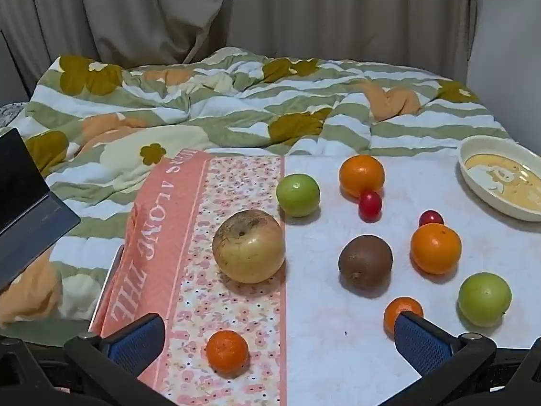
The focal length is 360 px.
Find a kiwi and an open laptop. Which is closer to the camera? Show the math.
Kiwi: pixel (364, 264), depth ≈ 33.3 cm
Open laptop: pixel (3, 208), depth ≈ 70.2 cm
Compare the depths: 33.3 < 70.2
Closer: kiwi
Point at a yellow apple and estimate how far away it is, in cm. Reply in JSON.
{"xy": [249, 246], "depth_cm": 32.3}
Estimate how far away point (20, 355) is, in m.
0.071
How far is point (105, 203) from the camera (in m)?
0.760
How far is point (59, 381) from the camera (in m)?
0.083
